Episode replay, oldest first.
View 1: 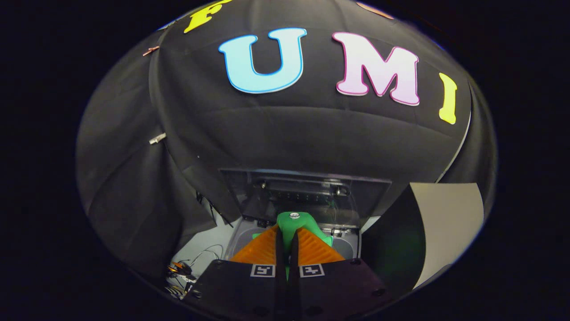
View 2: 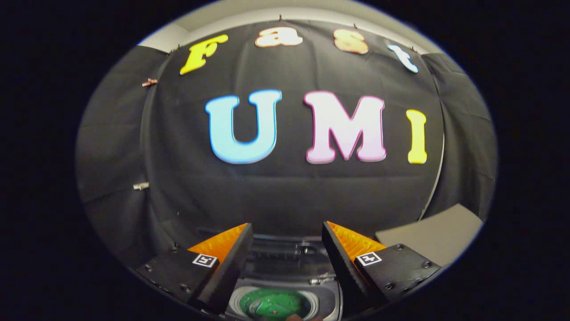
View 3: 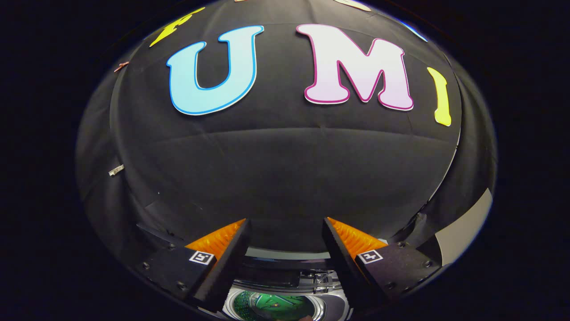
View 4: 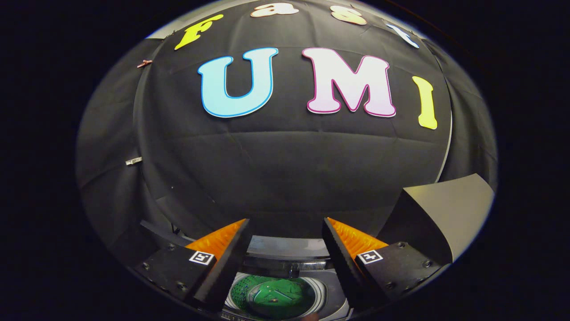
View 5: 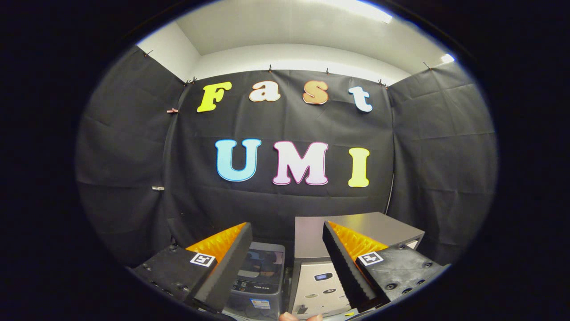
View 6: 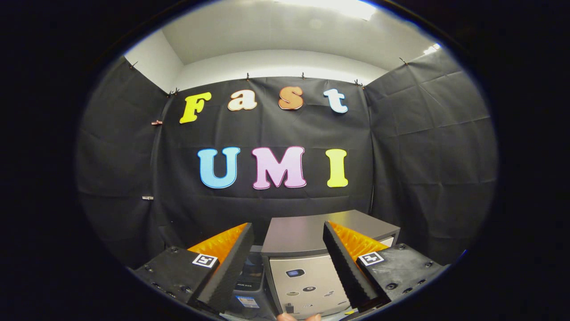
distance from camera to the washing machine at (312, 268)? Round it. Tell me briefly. Estimated at 0.28 metres.
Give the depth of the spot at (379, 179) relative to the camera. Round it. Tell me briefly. Its depth is about 0.94 metres.
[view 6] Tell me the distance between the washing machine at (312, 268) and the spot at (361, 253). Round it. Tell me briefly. I get 0.30 metres.
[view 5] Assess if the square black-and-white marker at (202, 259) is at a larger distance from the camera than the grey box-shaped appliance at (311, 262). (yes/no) no
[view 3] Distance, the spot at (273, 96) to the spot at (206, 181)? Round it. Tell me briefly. Looks like 0.37 metres.
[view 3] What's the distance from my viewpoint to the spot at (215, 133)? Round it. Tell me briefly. Approximately 0.35 metres.
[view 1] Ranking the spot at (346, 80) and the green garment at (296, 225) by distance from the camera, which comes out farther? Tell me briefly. The spot at (346, 80) is the farther one.
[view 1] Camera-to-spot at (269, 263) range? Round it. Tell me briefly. Close to 0.07 metres.
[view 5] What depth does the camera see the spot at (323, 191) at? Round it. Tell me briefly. 0.91 metres, roughly.
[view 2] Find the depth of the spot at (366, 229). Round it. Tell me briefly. The depth is 0.60 metres.
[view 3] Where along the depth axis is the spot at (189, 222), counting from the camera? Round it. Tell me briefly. Its depth is about 0.59 metres.
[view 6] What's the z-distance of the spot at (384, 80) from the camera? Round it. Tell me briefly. Approximately 0.78 metres.
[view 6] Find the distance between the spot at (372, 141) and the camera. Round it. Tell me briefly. It's about 1.02 metres away.
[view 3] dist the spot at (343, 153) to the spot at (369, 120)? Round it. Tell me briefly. Approximately 0.13 metres.
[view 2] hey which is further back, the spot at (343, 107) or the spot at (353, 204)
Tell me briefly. The spot at (353, 204) is deeper.
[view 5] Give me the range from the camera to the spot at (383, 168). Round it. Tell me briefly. Close to 0.92 metres.
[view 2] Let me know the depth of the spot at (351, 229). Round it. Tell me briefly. Close to 0.60 metres.
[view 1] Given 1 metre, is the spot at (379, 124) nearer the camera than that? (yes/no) yes
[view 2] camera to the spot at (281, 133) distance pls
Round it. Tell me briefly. Approximately 0.52 metres.
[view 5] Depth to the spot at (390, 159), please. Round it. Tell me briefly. Roughly 0.92 metres from the viewpoint.
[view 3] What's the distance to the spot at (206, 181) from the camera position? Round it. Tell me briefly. It's roughly 0.44 metres from the lens.
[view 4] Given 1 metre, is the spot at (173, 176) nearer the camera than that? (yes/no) yes
